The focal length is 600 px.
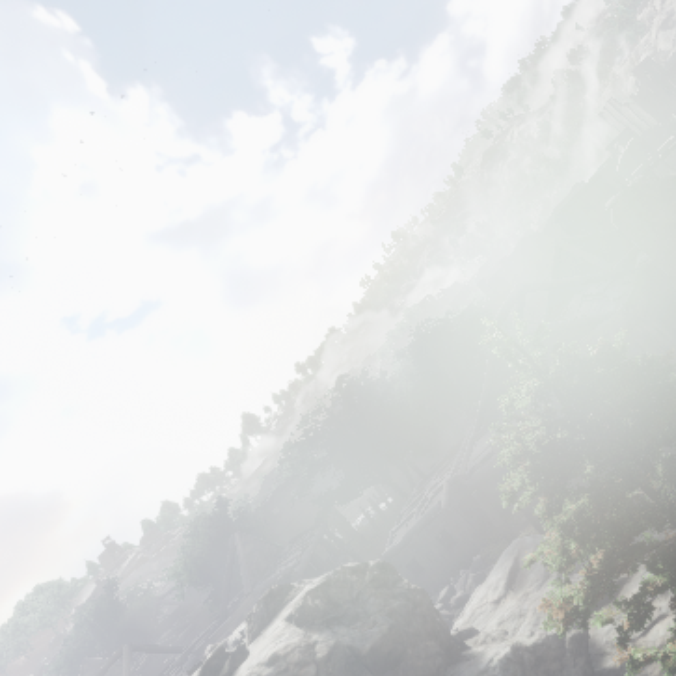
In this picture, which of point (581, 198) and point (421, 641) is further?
point (581, 198)

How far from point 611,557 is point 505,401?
280 centimetres

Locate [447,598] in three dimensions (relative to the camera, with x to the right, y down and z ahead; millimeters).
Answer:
(4617, 10282, 25345)

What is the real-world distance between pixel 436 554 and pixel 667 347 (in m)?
16.9

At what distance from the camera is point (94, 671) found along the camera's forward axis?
60.9 m

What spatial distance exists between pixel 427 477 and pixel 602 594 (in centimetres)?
3270

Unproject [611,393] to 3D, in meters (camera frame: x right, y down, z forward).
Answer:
(4.02, 0.79, 8.46)

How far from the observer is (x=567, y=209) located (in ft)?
138

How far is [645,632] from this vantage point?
13.0m

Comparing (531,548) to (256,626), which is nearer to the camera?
(256,626)

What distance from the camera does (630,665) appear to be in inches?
349

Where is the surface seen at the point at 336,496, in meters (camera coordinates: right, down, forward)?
(0.23, 11.97, 49.26)

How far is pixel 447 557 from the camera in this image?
31.5 meters

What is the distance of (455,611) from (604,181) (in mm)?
30176

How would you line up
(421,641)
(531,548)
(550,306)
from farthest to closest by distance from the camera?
(550,306) > (531,548) > (421,641)

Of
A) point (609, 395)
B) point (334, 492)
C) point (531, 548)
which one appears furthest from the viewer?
point (334, 492)

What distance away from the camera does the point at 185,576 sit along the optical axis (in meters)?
52.3

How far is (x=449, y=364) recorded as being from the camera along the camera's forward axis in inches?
1742

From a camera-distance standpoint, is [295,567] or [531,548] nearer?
[531,548]

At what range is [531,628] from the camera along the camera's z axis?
54.2ft

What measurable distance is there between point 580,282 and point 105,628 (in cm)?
6901

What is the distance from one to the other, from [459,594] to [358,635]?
1180 centimetres

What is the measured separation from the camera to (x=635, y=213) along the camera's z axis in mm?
22146
